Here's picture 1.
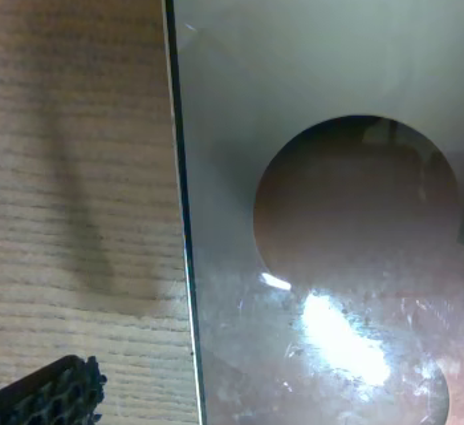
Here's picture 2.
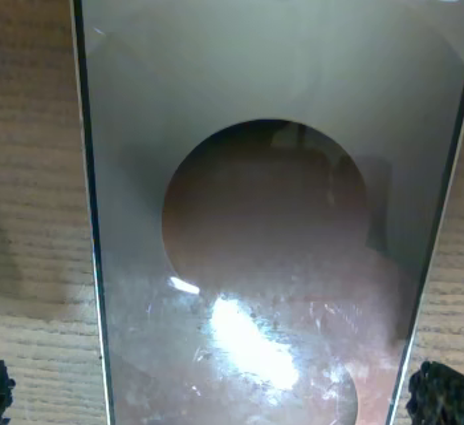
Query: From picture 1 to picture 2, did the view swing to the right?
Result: yes
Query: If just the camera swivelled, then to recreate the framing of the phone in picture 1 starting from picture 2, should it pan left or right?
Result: left
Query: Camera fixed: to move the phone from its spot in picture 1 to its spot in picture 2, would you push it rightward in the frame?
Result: no
